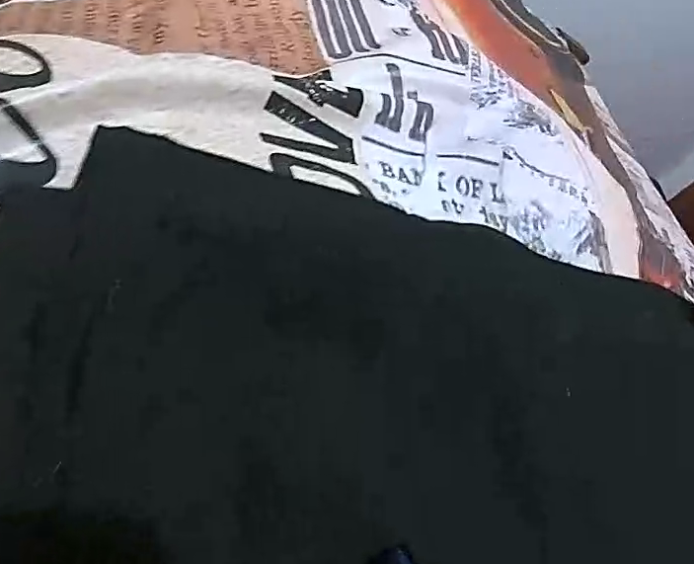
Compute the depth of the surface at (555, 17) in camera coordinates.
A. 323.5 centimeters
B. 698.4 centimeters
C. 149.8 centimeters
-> C. 149.8 centimeters
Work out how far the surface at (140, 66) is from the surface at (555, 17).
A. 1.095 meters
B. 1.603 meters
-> B. 1.603 meters
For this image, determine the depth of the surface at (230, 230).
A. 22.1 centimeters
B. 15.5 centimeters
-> B. 15.5 centimeters
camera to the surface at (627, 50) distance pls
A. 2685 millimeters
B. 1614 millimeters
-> B. 1614 millimeters
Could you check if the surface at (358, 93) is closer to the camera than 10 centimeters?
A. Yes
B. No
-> B. No
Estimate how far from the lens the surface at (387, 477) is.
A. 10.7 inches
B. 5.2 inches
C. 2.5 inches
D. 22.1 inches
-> B. 5.2 inches
